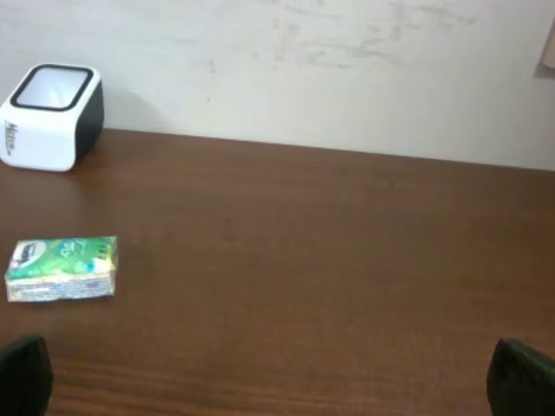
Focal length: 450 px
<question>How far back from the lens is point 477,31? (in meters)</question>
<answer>0.559 meters</answer>
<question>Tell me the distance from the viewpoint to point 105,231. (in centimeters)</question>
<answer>41.6 centimeters</answer>
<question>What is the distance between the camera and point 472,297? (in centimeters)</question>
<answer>39.1 centimeters</answer>
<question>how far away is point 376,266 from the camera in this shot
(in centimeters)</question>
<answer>41.3 centimeters</answer>
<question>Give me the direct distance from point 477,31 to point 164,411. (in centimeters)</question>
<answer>54.9 centimeters</answer>
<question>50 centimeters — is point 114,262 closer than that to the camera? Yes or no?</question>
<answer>yes</answer>
